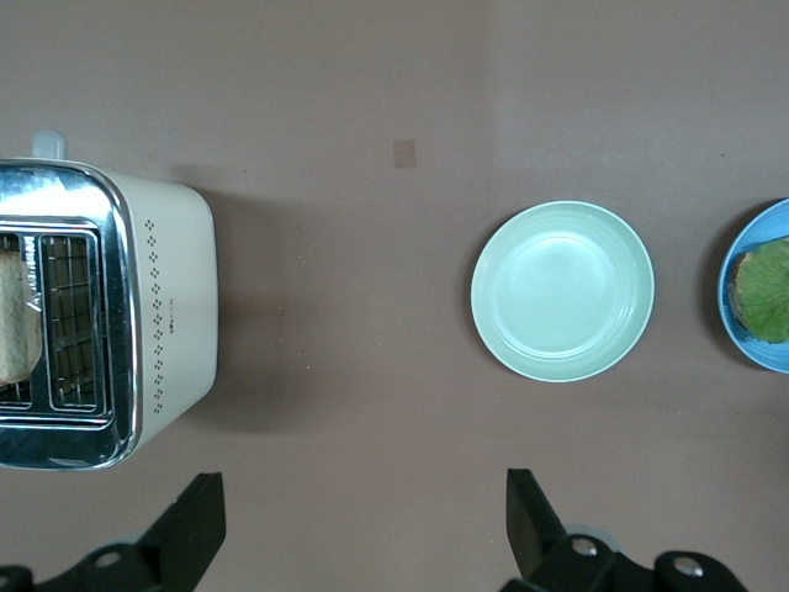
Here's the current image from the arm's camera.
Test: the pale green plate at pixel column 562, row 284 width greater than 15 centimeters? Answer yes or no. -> Yes.
